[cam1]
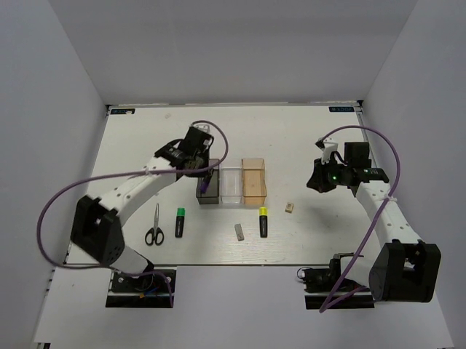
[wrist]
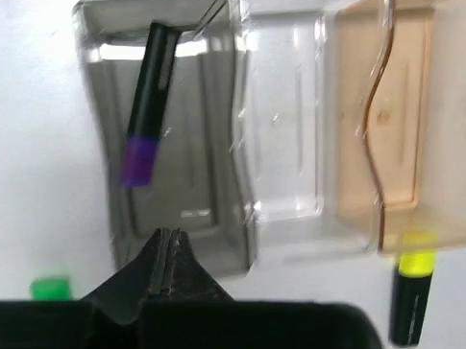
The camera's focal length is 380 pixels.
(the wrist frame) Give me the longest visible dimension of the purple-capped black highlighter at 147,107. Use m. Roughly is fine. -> 0.11 m
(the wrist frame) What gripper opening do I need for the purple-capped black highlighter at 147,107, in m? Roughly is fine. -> 0.02 m
